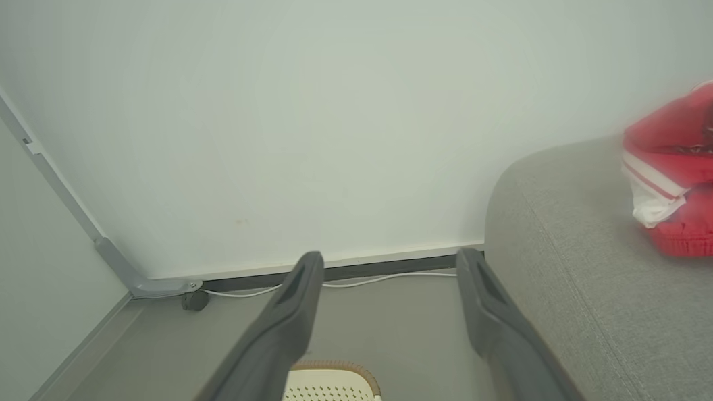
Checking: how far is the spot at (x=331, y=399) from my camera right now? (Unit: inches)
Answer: 19.9 in.
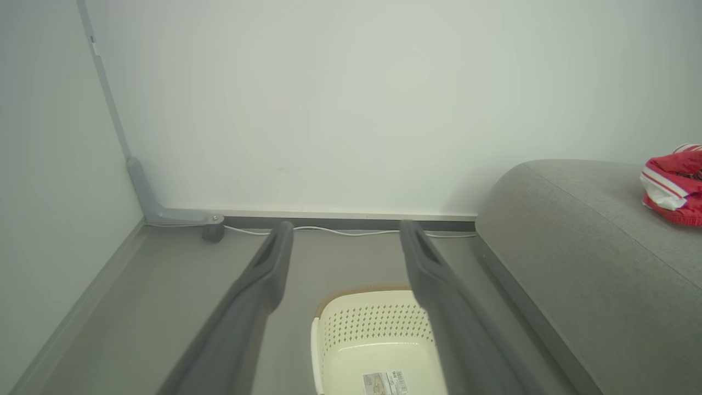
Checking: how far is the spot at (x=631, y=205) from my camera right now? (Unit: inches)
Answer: 18.4 in.
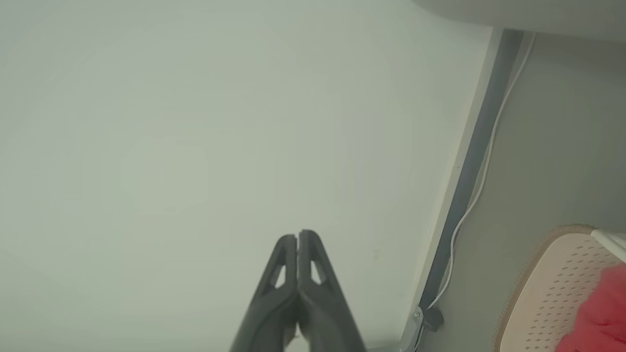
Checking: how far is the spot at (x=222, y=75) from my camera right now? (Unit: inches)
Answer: 25.5 in.
